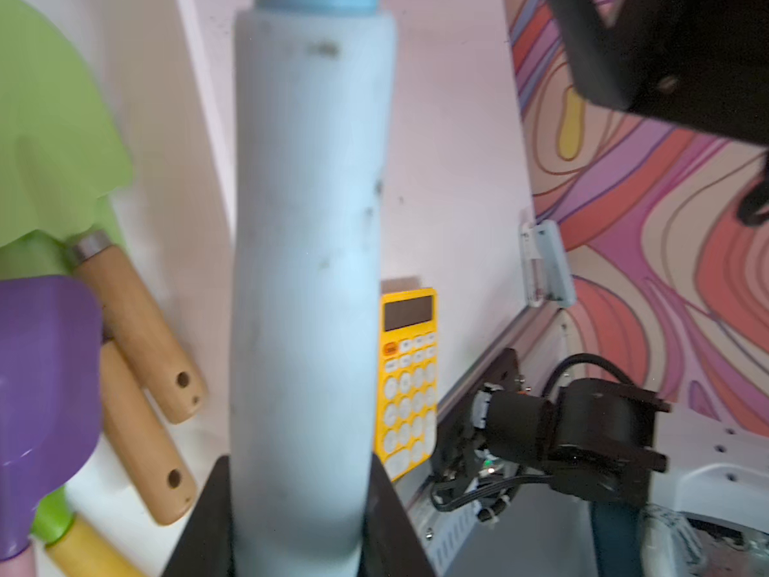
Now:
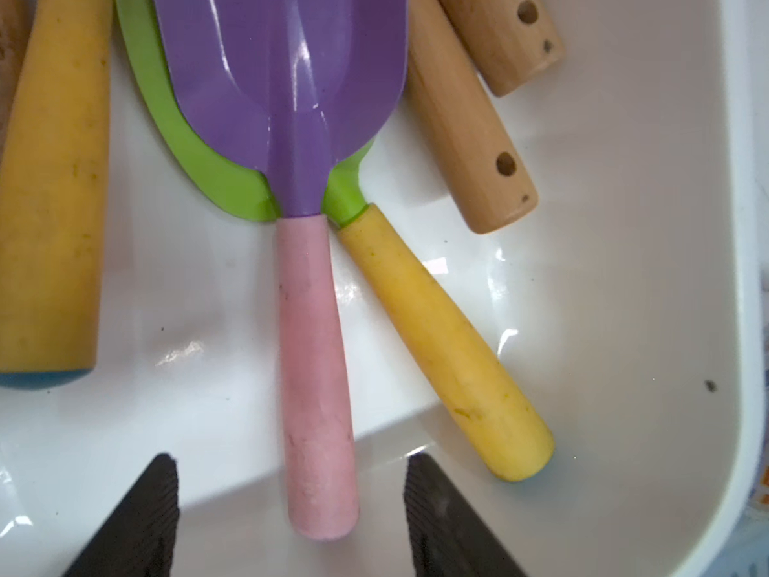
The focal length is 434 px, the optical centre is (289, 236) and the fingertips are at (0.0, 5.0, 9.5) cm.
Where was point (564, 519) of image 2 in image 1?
out of view
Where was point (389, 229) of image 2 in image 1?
[90, 537]
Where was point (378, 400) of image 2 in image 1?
out of view
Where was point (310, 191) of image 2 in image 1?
[17, 533]
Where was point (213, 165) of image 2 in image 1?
out of view
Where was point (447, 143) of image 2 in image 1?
[133, 467]
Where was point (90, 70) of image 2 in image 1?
out of view
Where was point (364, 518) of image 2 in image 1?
out of view
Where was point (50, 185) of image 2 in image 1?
out of view
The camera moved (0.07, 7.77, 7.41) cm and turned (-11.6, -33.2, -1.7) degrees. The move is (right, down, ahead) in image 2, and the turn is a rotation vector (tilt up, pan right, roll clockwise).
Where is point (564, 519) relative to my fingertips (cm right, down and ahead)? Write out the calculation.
Match in image 1: out of view, so can't triangulate
Depth by eye ≈ 13.4 cm
Right of the camera ≈ 8.5 cm
Down from the camera ≈ 8.2 cm
Offset = (right, down, depth) − fingertips = (8.5, 8.2, 13.4) − (0.0, 5.0, 9.5) = (8.5, 3.2, 3.9) cm
Between the fingers? no
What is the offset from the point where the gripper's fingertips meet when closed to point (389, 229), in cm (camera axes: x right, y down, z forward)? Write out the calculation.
Match in image 1: (90, 537)
Lens distortion: small, but non-square pixels can throw off triangulation
Depth by eye ≈ 14.3 cm
Right of the camera = (x − centre x) × depth ÷ focal length = (389 − 289) × 14.3 ÷ 434 = 3.3 cm
Down from the camera = (y − centre y) × depth ÷ focal length = (229 − 236) × 14.3 ÷ 434 = -0.2 cm
Offset = (right, down, depth) − fingertips = (3.3, -0.2, 14.3) − (0.0, 5.0, 9.5) = (3.3, -5.2, 4.8) cm
Between the fingers? no
